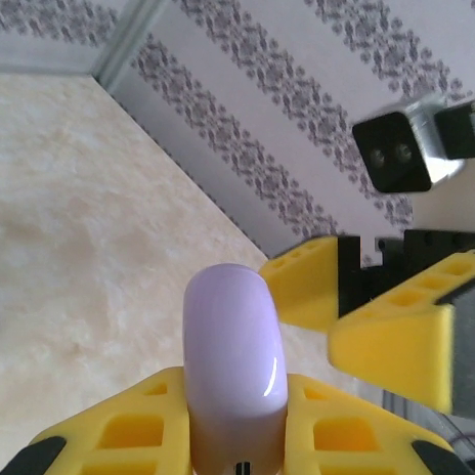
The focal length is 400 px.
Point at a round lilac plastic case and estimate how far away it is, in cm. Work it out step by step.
Pixel: (231, 358)
Edge pixels: (184, 378), (287, 374)
Size in the image = √((287 - 184)² + (378 - 374)²) = 103 px
Actual size ≈ 1.9 cm
Depth = focal length · actual size / size in the image = 400 · 1.9 / 103 = 7.4 cm
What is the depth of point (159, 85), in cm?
71.4
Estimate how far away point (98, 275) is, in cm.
40.7
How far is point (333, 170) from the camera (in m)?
0.656
